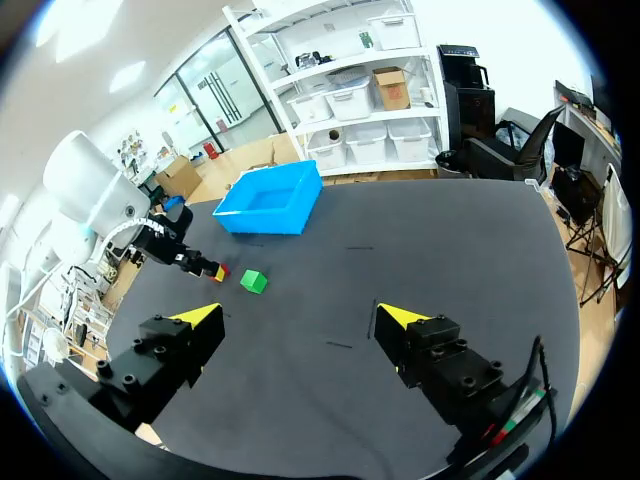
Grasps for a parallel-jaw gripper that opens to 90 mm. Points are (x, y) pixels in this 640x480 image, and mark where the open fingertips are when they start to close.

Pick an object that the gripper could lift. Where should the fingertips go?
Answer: [[248, 302], [263, 267]]

